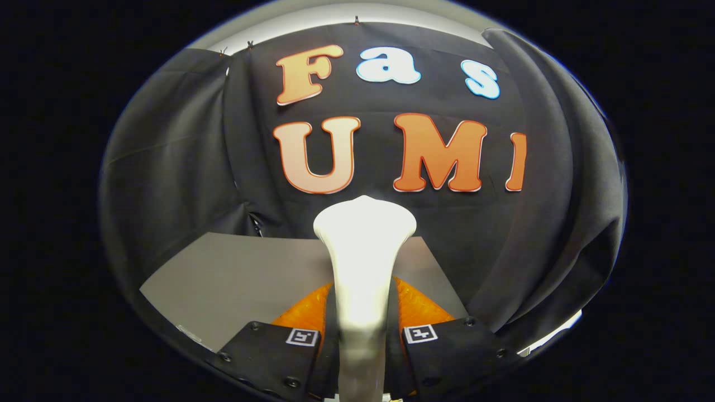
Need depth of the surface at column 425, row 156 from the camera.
66.7 centimeters.
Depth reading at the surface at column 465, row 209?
74.2 centimeters.
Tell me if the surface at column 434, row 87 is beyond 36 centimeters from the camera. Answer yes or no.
Yes.
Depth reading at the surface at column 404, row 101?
57.0 centimeters.
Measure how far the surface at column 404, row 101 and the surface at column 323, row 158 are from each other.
40.4 centimeters.
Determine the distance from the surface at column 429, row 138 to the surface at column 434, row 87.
26.7 centimeters.
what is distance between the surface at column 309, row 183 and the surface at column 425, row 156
47.8 centimeters.
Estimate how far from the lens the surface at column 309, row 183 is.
70.8 centimeters.
